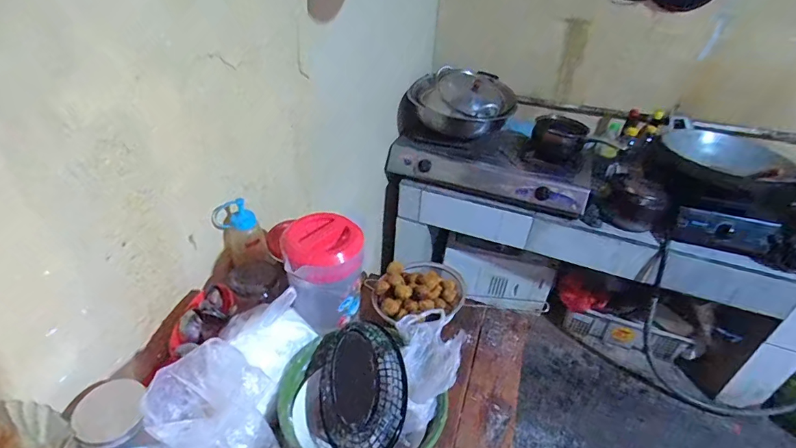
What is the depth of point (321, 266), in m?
0.67
